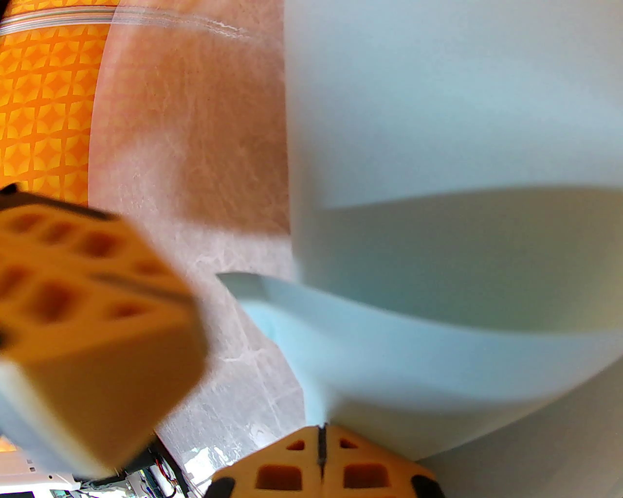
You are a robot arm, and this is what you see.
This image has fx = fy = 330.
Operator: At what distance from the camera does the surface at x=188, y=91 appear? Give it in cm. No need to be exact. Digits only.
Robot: 13
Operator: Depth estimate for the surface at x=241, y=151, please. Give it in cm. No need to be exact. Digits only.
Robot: 10
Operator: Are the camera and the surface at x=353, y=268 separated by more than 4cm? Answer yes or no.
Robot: Yes
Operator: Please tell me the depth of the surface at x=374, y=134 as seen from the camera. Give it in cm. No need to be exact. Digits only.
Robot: 6
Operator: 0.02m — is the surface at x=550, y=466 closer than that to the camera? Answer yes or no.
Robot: No
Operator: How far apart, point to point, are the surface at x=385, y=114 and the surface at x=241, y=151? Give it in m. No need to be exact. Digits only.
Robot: 0.06
